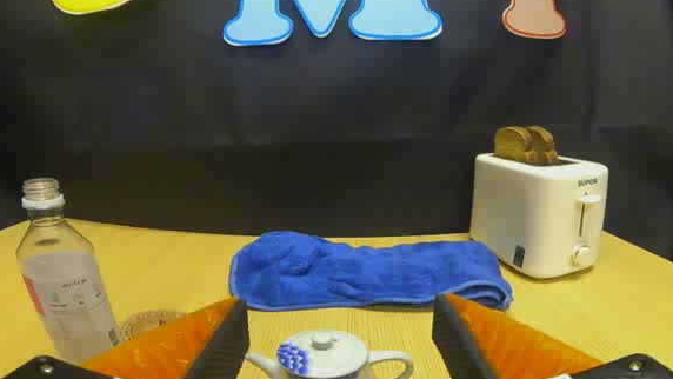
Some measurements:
**Question:** Estimate the distance between the camera and the spot at pixel (293, 28).
**Answer:** 0.559 m.

**Question:** How far is it from the spot at pixel (474, 204) over to the spot at pixel (437, 51)?
**Answer:** 0.294 m.

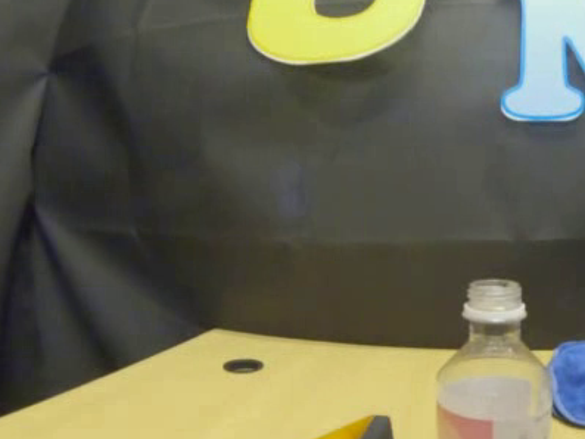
**Question:** Estimate the distance between the camera and the spot at pixel (229, 433).
**Answer:** 0.456 m.

**Question:** How far is it from the spot at pixel (423, 106) over to the spot at pixel (313, 43)?
**Answer:** 0.224 m.

